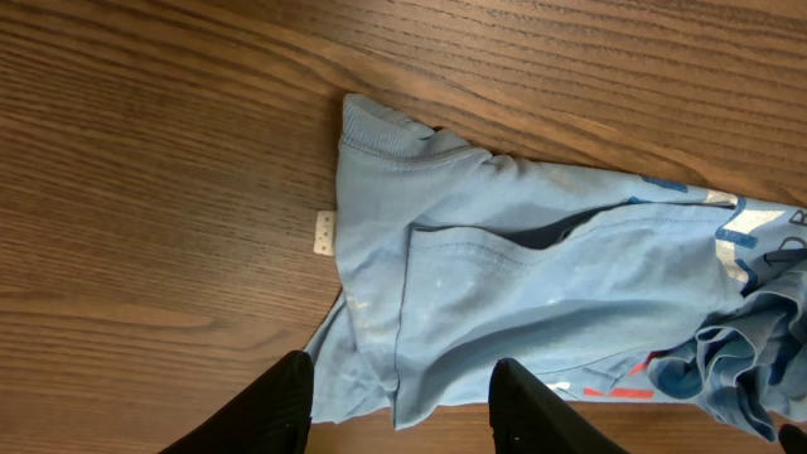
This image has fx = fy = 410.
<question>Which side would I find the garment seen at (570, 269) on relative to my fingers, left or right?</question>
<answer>Confirmed: right.</answer>
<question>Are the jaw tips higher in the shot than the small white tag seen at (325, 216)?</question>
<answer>No.</answer>
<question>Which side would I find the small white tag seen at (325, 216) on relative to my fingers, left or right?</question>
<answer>Confirmed: left.</answer>
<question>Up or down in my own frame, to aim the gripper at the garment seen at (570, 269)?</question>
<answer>The gripper should go down.</answer>
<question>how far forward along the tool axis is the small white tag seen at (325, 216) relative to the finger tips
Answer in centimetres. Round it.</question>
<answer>It's 12 centimetres.</answer>
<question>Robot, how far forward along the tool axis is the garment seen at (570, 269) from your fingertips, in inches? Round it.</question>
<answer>5 inches from the fingertips.</answer>
